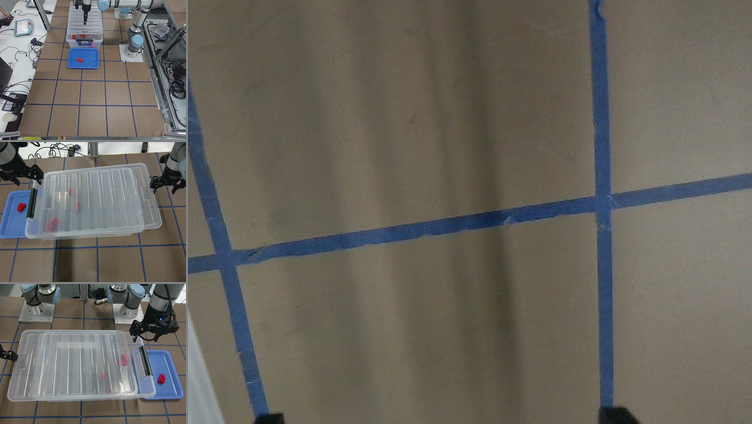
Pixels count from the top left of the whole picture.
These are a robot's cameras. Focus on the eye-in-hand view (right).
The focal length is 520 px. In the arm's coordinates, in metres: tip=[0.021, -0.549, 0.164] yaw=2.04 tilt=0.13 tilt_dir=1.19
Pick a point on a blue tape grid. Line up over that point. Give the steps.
Blue tape grid: at (408, 229)
Where the gripper would land: (395, 271)
Error right in the picture ≈ 0.009 m
Error up in the picture ≈ 0.027 m
Picture right, in the arm's axes = (cos(yaw), sin(yaw)) = (cos(2.04), sin(2.04)) = (-0.452, 0.892)
Picture up, in the arm's axes = (-sin(yaw), cos(yaw)) = (-0.892, -0.452)
Move = error right · picture right + error up · picture up = 0.009 · (-0.452, 0.892) + 0.027 · (-0.892, -0.452) = (-0.028, -0.004) m
Goal = tip + move = (0.021, -0.549) + (-0.028, -0.004) = (-0.007, -0.553) m
Distance to move = √((-0.028)² + (-0.004)²) = 0.028 m
Already lined up (within 0.02 m)? 0.028 ≥ 0.02, so no
